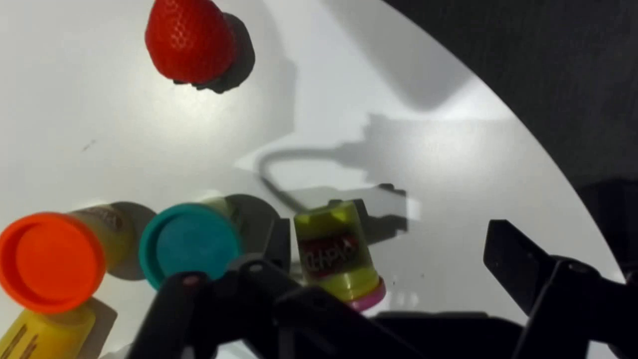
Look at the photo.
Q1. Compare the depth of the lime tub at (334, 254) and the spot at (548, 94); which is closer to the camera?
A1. lime tub at (334, 254)

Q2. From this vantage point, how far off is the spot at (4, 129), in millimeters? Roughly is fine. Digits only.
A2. 225

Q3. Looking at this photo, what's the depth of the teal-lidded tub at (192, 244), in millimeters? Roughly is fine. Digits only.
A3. 188

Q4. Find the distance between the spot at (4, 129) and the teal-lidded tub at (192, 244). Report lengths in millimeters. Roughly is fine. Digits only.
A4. 148

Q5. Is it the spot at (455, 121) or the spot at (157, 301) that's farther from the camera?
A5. spot at (455, 121)

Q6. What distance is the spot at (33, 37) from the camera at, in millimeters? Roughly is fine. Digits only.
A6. 217

